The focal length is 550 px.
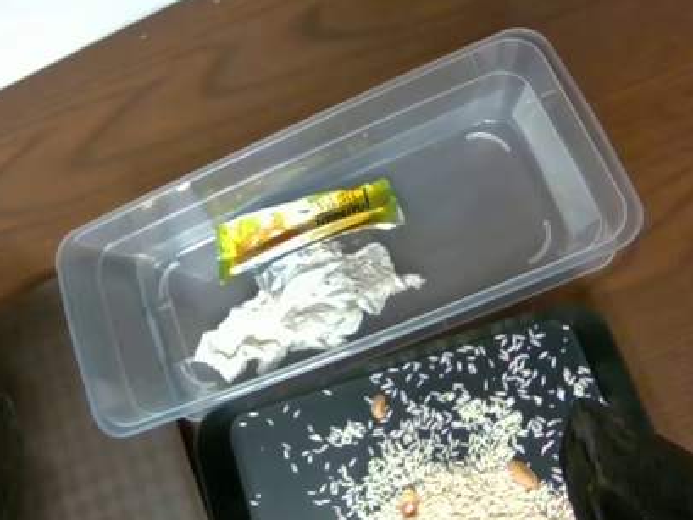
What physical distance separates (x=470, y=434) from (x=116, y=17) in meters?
0.44

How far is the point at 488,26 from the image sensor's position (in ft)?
1.38

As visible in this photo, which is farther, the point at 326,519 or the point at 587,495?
the point at 326,519

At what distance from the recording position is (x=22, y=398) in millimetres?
432

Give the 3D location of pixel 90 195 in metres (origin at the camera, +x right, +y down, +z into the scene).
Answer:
(-0.221, -0.056, 0.452)

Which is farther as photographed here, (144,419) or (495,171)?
(495,171)

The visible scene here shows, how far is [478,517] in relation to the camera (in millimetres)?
366

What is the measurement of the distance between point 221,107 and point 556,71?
25.9 cm

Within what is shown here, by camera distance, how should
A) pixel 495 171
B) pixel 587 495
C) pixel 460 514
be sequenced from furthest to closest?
1. pixel 495 171
2. pixel 460 514
3. pixel 587 495

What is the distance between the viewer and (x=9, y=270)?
0.45 metres

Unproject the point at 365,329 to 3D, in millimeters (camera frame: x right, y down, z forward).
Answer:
(12, 47, 381)

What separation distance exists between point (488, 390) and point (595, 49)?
251 mm

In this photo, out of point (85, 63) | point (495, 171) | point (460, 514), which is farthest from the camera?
point (85, 63)

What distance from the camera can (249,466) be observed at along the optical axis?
395mm

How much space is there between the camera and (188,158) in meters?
0.44

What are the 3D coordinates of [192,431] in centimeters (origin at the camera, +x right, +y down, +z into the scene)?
(-11.6, 12.8, 40.5)

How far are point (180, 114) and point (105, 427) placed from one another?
263 mm

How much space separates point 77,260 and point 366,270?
0.19 metres

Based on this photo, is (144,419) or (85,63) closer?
(144,419)

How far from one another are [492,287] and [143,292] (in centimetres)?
25.1

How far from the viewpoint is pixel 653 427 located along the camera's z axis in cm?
36.2

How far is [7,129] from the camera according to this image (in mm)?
477

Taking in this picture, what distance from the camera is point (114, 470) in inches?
16.16
